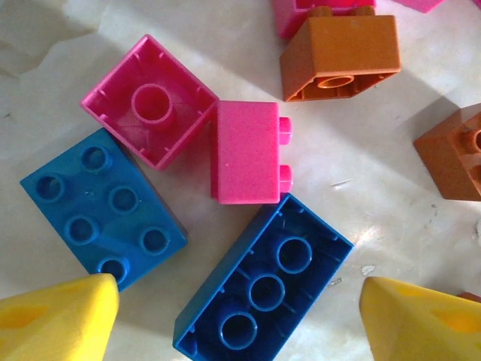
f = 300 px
Would moving the pink brick at (294,14) leftward in the camera view bring it horizontally closer to the blue lego at (92,195)? yes
Suppose the camera were aimed squarely at the blue lego at (92,195). Which way, left or right, should it pan to center the orange brick at (448,150)? right
On a mirror-reversed display of this view, which side of the pink lego at (152,104) would the orange brick at (448,150) show up on, right or left? left
Is the x-value of the pink lego at (152,104) larger than that of the pink brick at (294,14) in the image? no
If the screen darkens row by row starting at the top, which of the blue lego at (92,195) or the pink brick at (294,14) goes dark first? the pink brick
